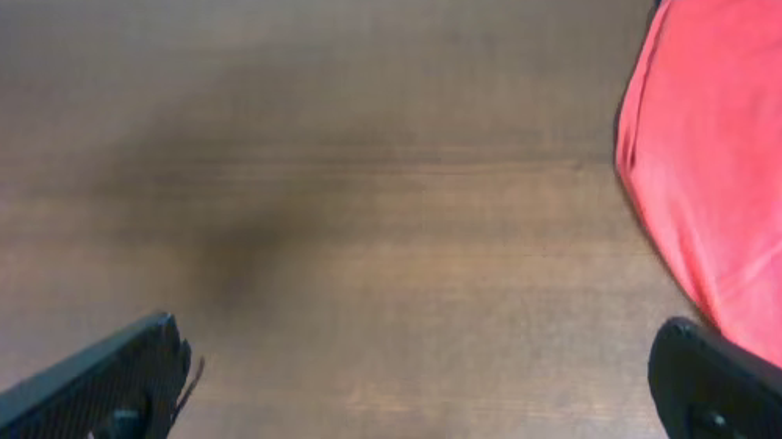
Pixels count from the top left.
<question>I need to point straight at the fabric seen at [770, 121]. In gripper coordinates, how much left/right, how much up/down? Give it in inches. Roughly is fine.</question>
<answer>11 in to the right, then 3 in down</answer>
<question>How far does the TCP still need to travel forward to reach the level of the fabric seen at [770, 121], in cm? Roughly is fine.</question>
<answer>Around 30 cm</answer>
